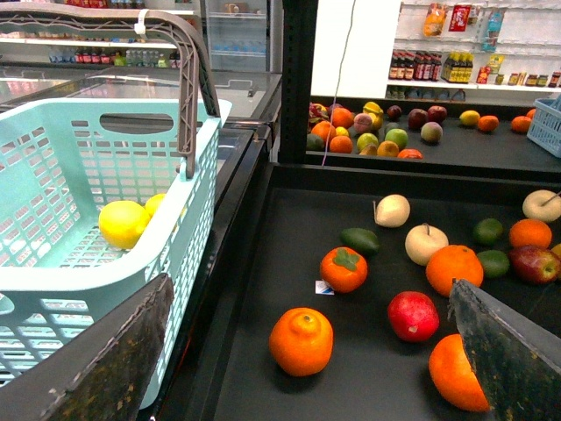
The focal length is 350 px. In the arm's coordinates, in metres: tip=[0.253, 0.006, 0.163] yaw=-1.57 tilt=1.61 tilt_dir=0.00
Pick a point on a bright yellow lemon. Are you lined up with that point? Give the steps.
Bright yellow lemon: pixel (124, 224)
Spot straight below the gripper: below the image
Offset right in the image ≈ -0.209 m
Offset up in the image ≈ 0.321 m
Image right, in the arm's axes = (cos(yaw), sin(yaw)) = (cos(-1.57), sin(-1.57)) = (0.001, -1.000)
Image up, in the arm's axes = (-sin(yaw), cos(yaw)) = (1.000, 0.001)
Move = offset right × image right + offset up × image up = -0.209 × (0.001, -1.000) + 0.321 × (1.000, 0.001) = (0.321, 0.209) m
Target = tip + move = (0.253, 0.006) + (0.321, 0.209) = (0.574, 0.215) m
Length of the move = √(0.321² + 0.209²) = 0.383 m
Lined up (within 0.02 m)? 0.383 ≥ 0.02, so no
